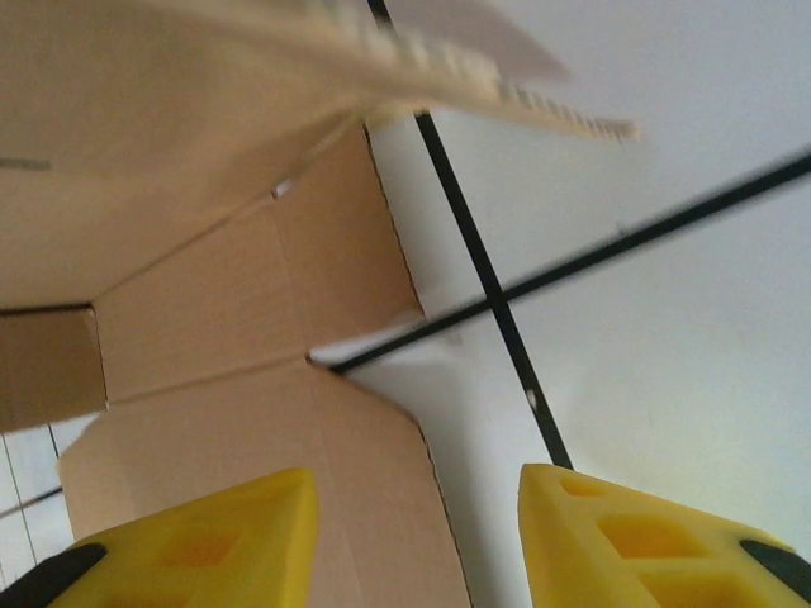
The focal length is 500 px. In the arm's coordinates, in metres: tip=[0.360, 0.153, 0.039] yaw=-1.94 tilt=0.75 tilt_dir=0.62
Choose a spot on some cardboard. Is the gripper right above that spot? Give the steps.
Cardboard: pixel (228, 329)
Spot straight below the gripper: (487, 451)
Offset right in the image ≈ -0.097 m
Offset up in the image ≈ 0.023 m
Image right, in the arm's axes = (cos(yaw), sin(yaw)) = (cos(-1.94), sin(-1.94)) = (-0.361, -0.933)
Image up, in the arm's axes = (-sin(yaw), cos(yaw)) = (0.933, -0.361)
Move = offset right * image right + offset up * image up = -0.097 * (-0.361, -0.933) + 0.023 * (0.933, -0.361) = (0.056, 0.082) m
Target = tip + move = (0.360, 0.153) + (0.056, 0.082) = (0.416, 0.235) m
Length of the move = sqrt(0.056^2 + 0.082^2) = 0.099 m
Lined up (within 0.02 m)? 0.099 >= 0.02, so no
